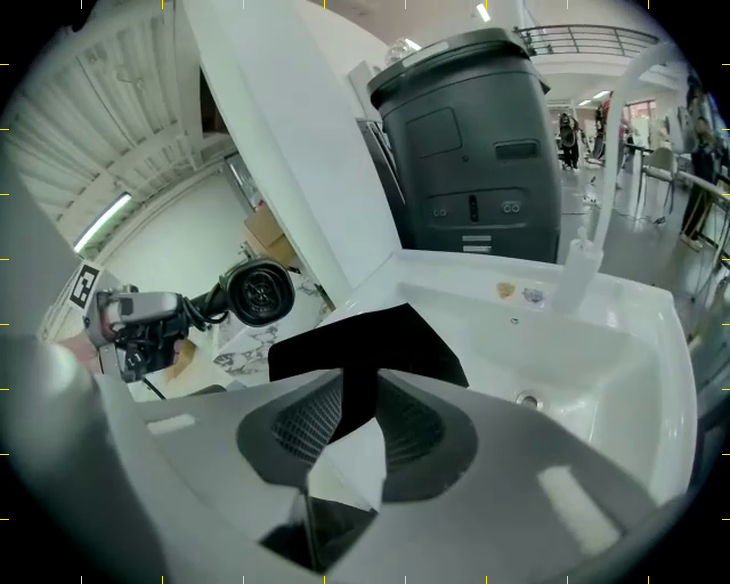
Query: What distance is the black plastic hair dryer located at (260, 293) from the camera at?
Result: 0.157 m from the camera.
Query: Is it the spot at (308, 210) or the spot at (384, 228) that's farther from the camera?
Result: I think the spot at (384, 228).
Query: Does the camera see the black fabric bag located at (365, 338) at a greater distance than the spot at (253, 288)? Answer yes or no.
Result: Yes
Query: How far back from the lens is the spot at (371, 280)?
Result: Close to 0.484 m.
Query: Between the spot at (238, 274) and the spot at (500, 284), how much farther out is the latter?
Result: 0.153 m behind.
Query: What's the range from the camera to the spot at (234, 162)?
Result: It's 1.423 m away.
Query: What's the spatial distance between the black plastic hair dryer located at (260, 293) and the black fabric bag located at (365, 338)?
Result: Best guess: 0.231 m.
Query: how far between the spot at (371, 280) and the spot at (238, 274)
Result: I'd say 0.370 m.
